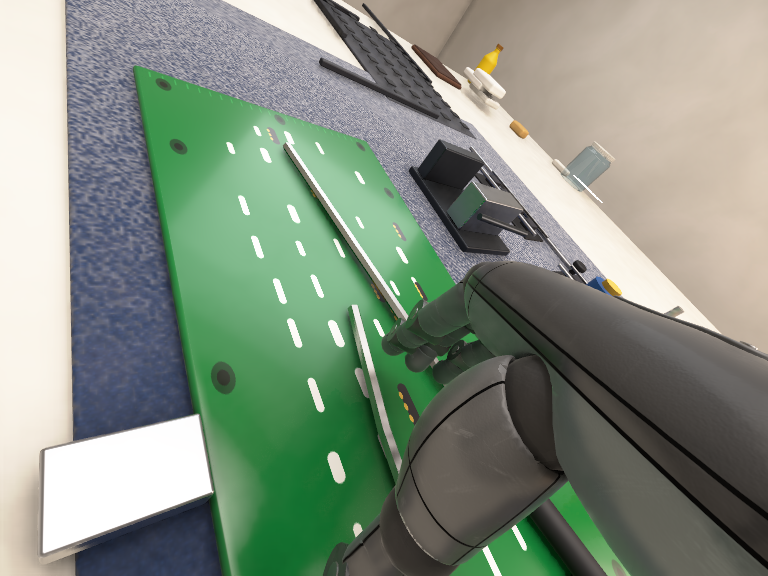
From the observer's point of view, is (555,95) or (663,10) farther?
(555,95)

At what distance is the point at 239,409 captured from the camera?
0.21 meters

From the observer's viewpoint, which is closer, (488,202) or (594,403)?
(594,403)

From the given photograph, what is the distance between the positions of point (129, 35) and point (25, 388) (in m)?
0.41

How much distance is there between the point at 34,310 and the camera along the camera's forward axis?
194 millimetres

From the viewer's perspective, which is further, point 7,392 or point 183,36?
point 183,36

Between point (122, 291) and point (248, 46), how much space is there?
1.666 feet

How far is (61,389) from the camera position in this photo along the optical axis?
0.18 meters

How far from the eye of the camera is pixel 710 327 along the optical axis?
1.17 meters

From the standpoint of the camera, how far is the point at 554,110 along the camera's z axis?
197.7 cm

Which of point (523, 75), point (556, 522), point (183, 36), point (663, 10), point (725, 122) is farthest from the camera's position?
point (523, 75)

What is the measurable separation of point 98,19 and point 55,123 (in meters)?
0.20

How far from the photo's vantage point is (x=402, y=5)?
2.21m

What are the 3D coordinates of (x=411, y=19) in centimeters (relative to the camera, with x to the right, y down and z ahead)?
(17.8, -173.8, 230.5)

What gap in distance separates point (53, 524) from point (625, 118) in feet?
7.37

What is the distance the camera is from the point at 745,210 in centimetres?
142.4

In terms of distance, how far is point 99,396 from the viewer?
0.595 feet

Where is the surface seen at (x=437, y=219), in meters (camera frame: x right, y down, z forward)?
(0.080, -0.103, 0.533)

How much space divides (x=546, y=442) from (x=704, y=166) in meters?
2.03

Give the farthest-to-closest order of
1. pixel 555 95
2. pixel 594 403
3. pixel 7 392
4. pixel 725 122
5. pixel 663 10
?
pixel 555 95, pixel 663 10, pixel 725 122, pixel 7 392, pixel 594 403

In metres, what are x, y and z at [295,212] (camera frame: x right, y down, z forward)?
(-0.086, -0.074, 0.347)

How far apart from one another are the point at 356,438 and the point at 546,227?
756 millimetres

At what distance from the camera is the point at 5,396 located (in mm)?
167
